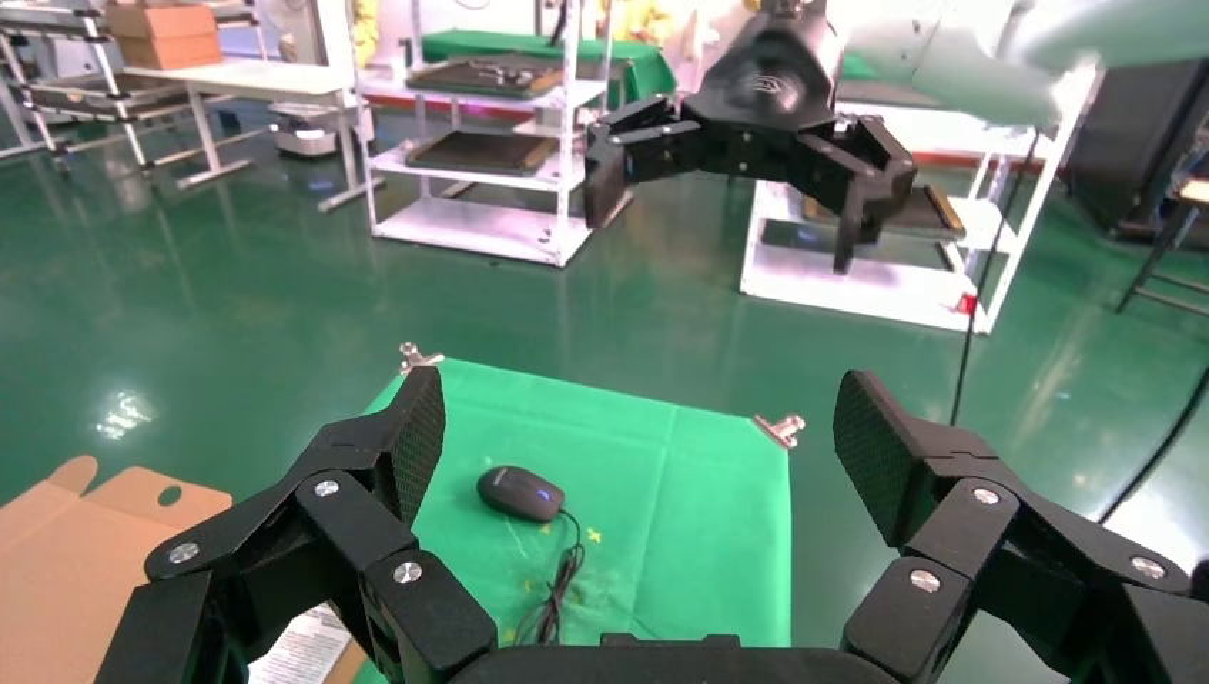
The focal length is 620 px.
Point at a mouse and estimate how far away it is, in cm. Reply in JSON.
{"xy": [513, 490], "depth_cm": 70.4}
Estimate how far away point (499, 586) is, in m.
0.64
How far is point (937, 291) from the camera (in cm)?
258.1
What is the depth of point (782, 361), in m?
2.18
